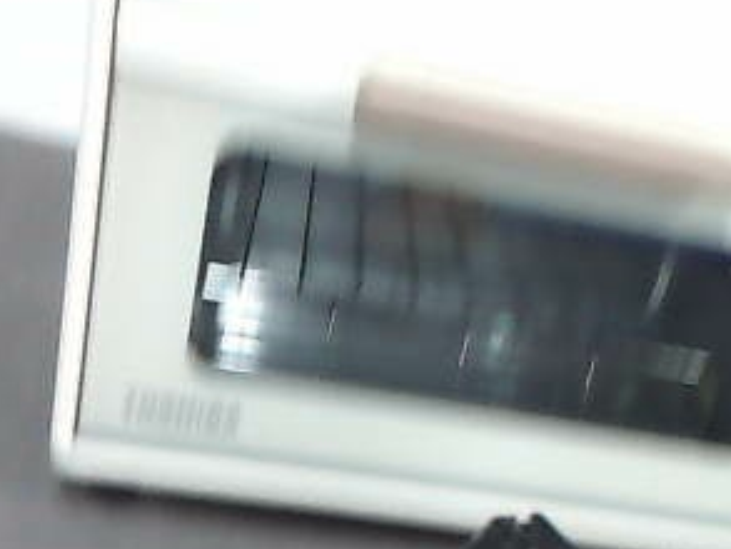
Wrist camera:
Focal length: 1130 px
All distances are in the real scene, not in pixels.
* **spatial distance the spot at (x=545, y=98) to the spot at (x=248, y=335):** 136 mm
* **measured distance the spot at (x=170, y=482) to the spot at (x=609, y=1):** 479 mm
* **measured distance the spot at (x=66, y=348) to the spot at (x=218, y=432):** 61 mm
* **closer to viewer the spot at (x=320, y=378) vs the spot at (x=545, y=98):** the spot at (x=545, y=98)
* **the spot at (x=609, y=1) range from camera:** 756 mm
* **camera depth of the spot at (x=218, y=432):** 427 mm
